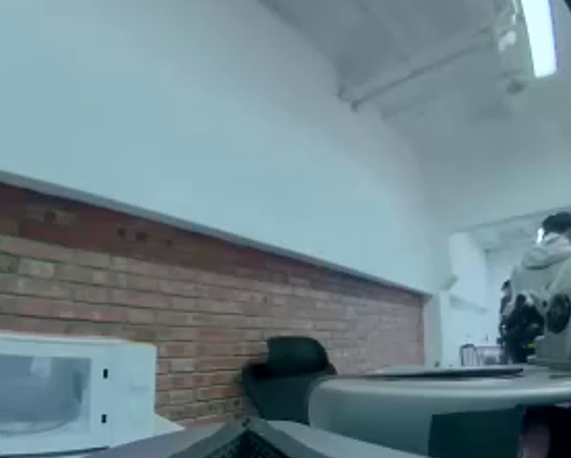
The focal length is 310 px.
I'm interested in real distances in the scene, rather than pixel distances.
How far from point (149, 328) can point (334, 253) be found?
1090 millimetres

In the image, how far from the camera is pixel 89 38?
910 mm

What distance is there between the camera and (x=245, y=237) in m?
1.285

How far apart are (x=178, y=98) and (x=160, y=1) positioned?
0.535 m

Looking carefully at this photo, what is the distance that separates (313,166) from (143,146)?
1.020 meters

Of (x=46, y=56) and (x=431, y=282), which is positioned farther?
(x=431, y=282)

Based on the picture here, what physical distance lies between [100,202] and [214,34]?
1.053 meters

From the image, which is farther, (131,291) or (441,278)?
(441,278)

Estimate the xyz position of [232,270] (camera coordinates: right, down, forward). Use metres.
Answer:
(-0.235, 0.186, 1.380)

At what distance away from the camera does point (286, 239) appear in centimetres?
147.9

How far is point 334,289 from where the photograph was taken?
1.980m

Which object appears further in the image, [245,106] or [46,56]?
[245,106]

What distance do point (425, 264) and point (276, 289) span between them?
2.014m

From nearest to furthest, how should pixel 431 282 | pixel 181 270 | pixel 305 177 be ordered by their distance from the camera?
pixel 181 270, pixel 305 177, pixel 431 282

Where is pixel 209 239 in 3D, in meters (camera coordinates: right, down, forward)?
(-0.324, 0.042, 1.319)

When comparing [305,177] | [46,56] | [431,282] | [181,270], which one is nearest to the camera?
[46,56]

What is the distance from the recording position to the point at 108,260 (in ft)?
3.154

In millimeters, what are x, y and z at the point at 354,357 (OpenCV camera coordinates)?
(493, 868, 2042)

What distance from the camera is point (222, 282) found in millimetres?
1319

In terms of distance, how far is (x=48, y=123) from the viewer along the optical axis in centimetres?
76.3

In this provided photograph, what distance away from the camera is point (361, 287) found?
7.420 feet

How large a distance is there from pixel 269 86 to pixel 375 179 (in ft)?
3.811

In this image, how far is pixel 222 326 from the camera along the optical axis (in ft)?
4.165
